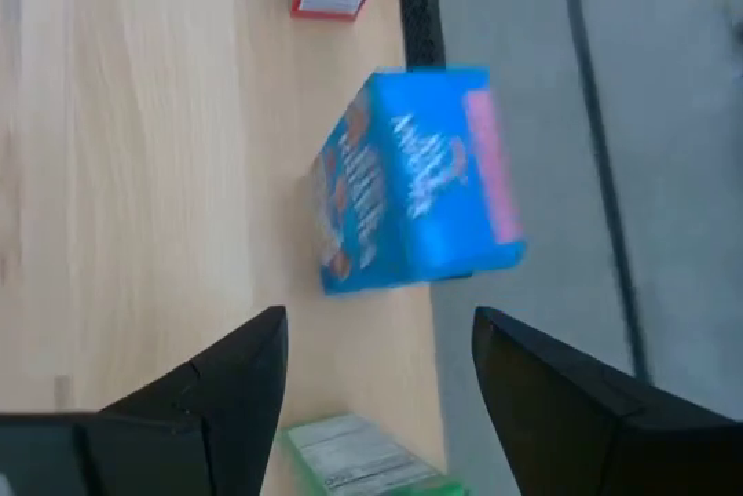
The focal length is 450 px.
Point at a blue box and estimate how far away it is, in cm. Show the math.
Pixel: (412, 179)
Opposite edges: (396, 72), (425, 282)
Size in pixels = √((425 - 396)² + (282 - 72)²) = 212 px
Real size ≈ 7.2 cm
Depth = focal length × real size / size in pixels = 450 × 7.2 / 212 = 15.3 cm
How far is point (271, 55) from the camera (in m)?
0.27
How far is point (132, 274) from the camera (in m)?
0.23
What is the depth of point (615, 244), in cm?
163.6
